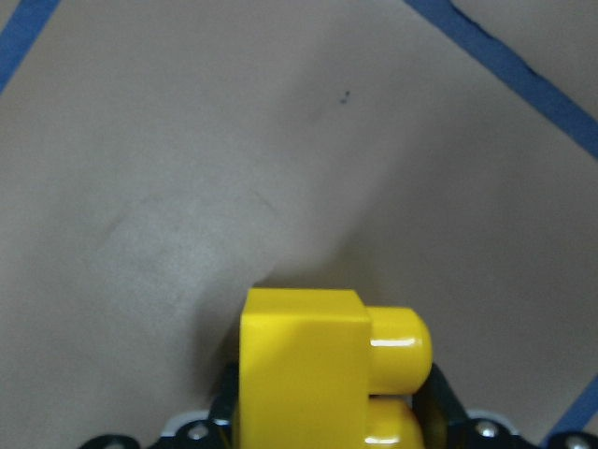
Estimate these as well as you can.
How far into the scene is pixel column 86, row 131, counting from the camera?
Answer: 5.8 in
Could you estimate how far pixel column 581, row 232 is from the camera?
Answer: 6.2 in
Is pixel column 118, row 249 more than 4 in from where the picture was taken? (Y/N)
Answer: Y
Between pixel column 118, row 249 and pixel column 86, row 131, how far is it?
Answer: 1.6 in
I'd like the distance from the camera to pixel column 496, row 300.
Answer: 6.3 in
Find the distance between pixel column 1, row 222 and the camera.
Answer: 5.8 in
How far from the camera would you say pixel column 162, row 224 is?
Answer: 5.9 in
